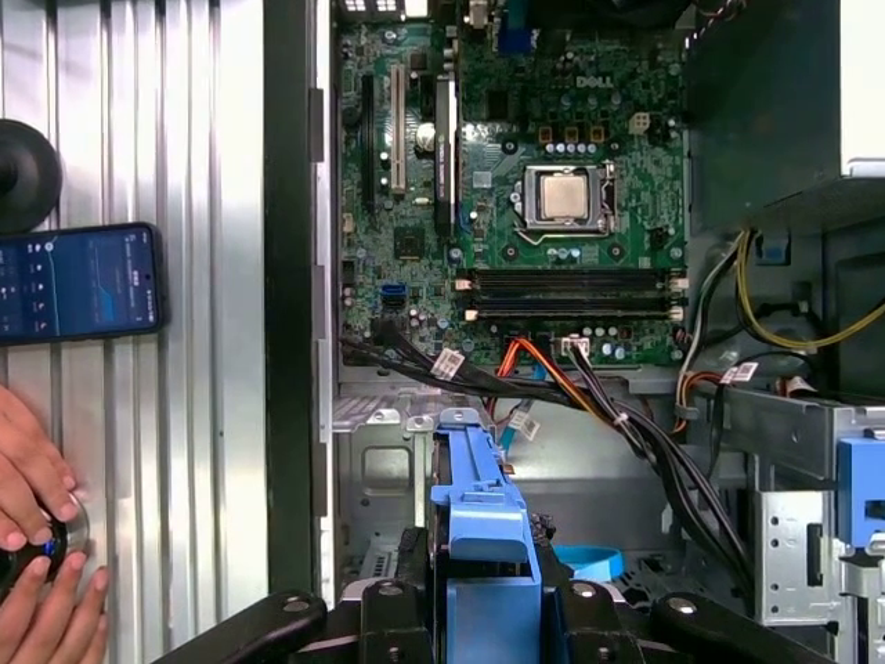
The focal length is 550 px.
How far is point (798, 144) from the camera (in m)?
0.275
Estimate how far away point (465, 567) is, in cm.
12.0
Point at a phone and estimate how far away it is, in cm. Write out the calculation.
Position in the image: (72, 282)
Endpoints: (75, 229), (83, 338)
Span in the image = sqrt((83 - 75)**2 + (338 - 229)**2) = 109 px
True span ~ 7.8 cm
Depth = focal length * true span / span in the image = 550 * 7.8 / 109 = 39.4 cm
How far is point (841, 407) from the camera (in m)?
0.245
